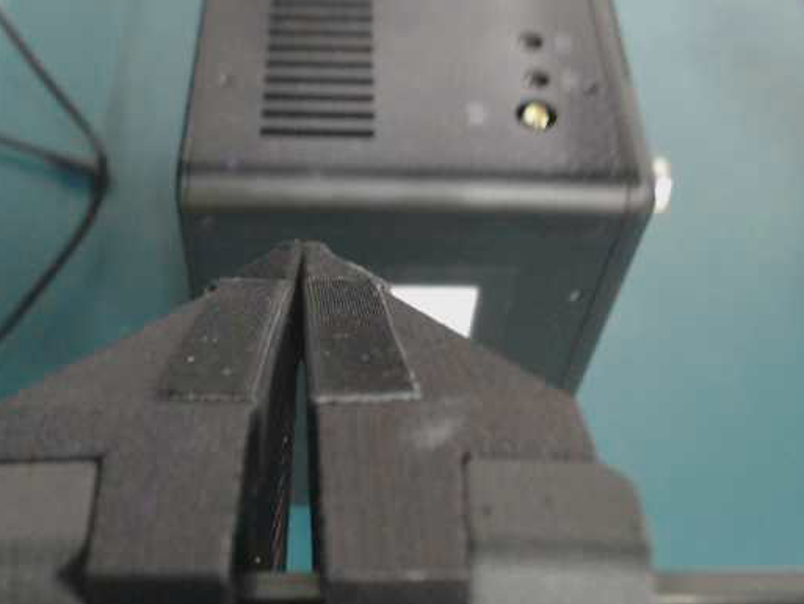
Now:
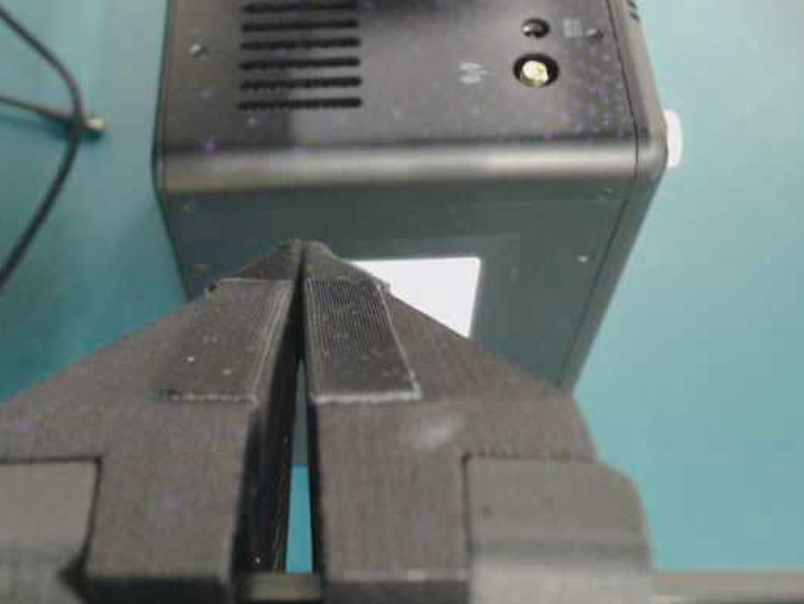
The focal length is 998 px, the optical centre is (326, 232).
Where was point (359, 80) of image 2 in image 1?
[373, 115]
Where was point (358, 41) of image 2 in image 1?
[373, 81]
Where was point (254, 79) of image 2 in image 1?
[275, 109]
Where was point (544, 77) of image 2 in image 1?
[544, 122]
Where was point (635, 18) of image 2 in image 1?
[627, 79]
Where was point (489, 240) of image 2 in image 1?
[488, 271]
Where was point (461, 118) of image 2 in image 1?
[465, 152]
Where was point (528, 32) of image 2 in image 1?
[530, 82]
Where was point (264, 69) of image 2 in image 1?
[285, 102]
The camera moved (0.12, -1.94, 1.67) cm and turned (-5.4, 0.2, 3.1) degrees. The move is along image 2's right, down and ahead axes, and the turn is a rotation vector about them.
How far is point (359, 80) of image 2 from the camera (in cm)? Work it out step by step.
In image 1: (373, 115)
Lens distortion: small
Without the rotation = (373, 115) rotated by (5.4, -0.2, -3.1) degrees = (361, 16)
Disparity in y = 16 - 80 = -64 px
Pixels from centre = 16 - 232 = -216 px
Depth = (focal length * move down - pixels from centre * move ahead) / disparity = (998 * (-1.94) - (-216) * 1.67) / (-64) = (-1936.12 - (-360.72)) / (-64) = -1575.4 / (-64) = 24.6 cm
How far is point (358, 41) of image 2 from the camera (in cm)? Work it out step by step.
In image 1: (373, 81)
Lens distortion: small
Without the rotation = (373, 81) rotated by (5.4, -0.2, -3.1) degrees = (359, -19)
Disparity in y = -19 - 41 = -60 px
Pixels from centre = -19 - 232 = -251 px
Depth = (focal length * move down - pixels from centre * move ahead) / disparity = (998 * (-1.94) - (-251) * 1.67) / (-60) = (-1936.12 - (-419.17)) / (-60) = -1516.95 / (-60) = 25.3 cm
